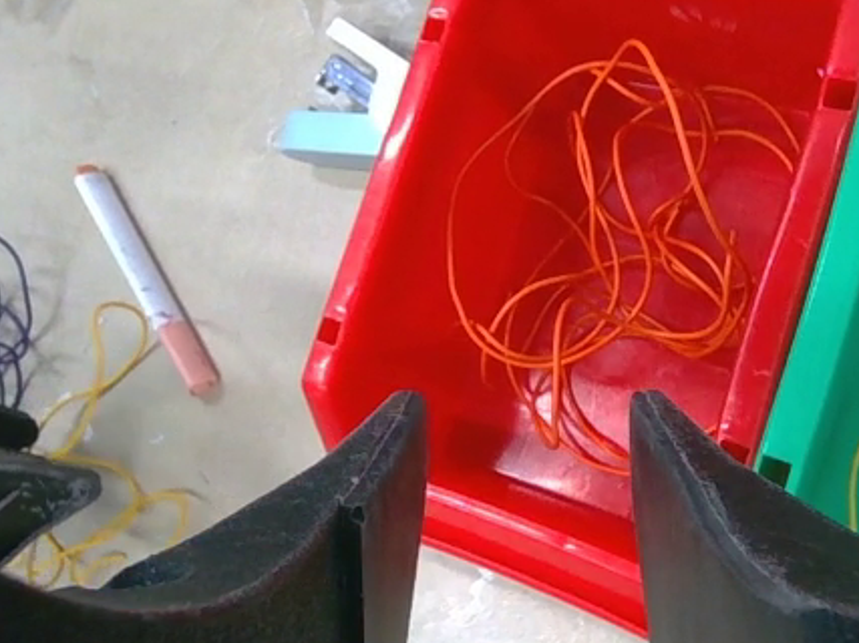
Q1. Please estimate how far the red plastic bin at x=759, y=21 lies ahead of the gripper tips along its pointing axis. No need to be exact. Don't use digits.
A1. twelve centimetres

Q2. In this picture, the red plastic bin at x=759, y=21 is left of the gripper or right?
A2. right

